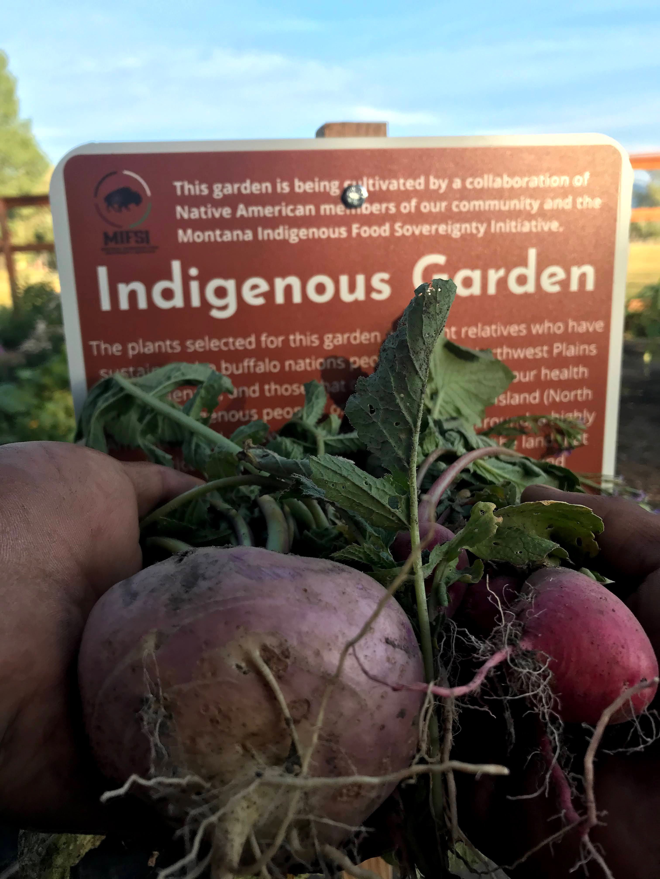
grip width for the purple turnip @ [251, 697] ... 10.2 cm.
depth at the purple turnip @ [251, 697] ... 19.8 cm.
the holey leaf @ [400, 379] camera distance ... 24.0 cm.
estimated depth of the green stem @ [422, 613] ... 22.2 cm.
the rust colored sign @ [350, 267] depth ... 45.1 cm.
